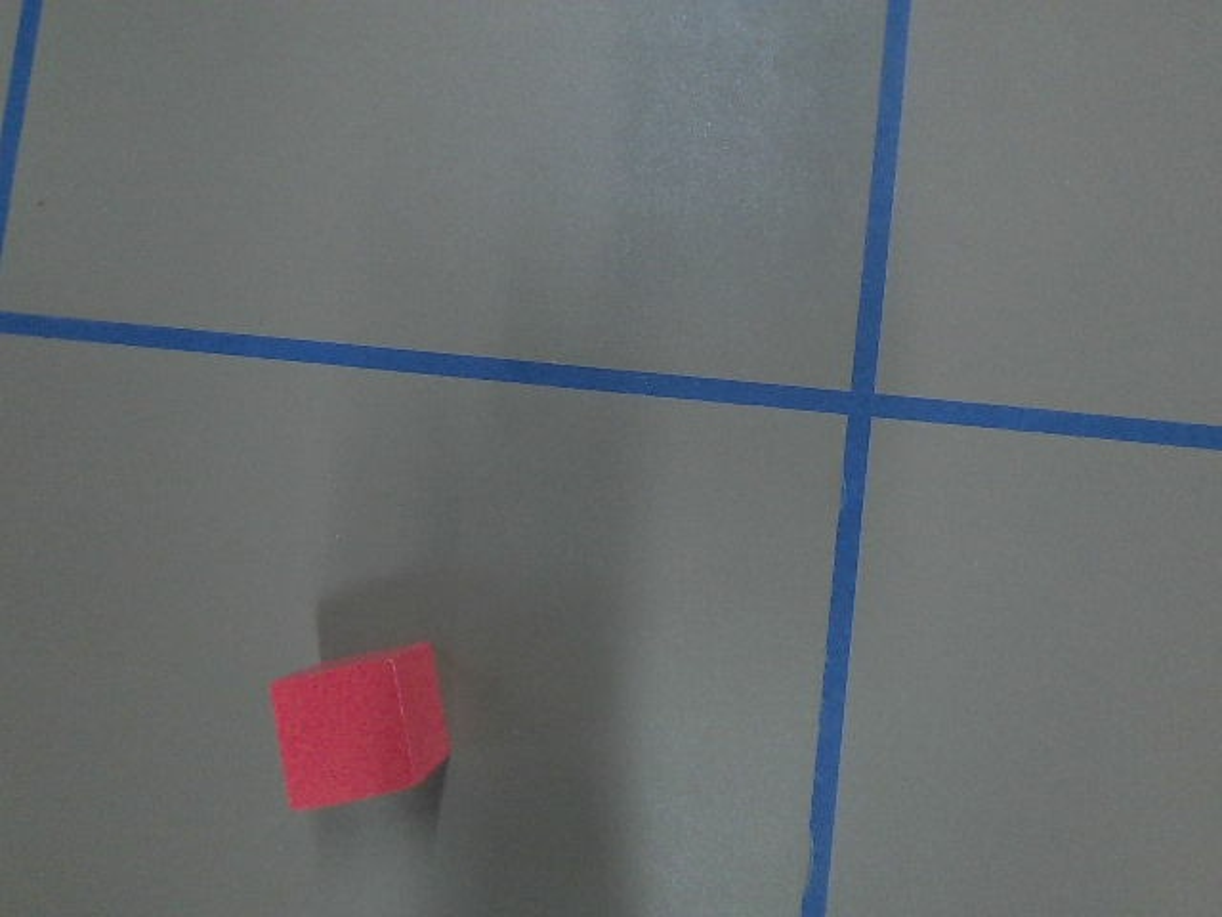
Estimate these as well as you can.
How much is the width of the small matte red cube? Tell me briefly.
6.6 centimetres or so.
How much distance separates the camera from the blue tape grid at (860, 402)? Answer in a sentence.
It's roughly 38.2 centimetres from the lens.
